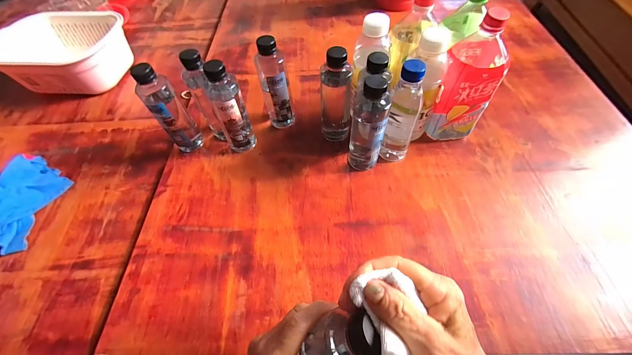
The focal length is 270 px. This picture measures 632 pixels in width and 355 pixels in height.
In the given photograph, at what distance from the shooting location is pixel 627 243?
403 millimetres

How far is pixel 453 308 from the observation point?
7.41 inches

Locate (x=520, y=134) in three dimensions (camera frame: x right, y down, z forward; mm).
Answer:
(395, -84, 524)

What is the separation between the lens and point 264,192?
0.486 m

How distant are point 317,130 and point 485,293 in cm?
39.5

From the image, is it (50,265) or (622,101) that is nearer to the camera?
(50,265)

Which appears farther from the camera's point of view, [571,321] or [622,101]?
[622,101]

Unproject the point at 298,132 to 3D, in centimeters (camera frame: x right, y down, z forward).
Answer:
(-3.7, -9.5, 56.9)

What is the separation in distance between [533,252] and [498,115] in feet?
0.946

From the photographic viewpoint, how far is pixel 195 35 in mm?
841

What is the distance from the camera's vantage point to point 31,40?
0.716 metres

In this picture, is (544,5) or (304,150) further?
(544,5)

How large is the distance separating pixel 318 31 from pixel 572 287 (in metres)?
0.778

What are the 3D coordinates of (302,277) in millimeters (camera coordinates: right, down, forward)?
(-20, 147, 398)

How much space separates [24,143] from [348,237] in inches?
30.05

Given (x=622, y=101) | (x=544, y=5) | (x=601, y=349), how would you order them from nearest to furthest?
(x=601, y=349), (x=622, y=101), (x=544, y=5)

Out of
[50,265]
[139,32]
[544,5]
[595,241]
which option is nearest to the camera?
[595,241]

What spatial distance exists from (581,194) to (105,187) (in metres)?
0.856

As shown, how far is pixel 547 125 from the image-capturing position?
0.528 metres

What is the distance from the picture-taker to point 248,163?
0.526 meters

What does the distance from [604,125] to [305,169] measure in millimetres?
582

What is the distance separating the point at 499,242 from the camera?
1.359ft

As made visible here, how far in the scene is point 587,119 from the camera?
1.747 feet
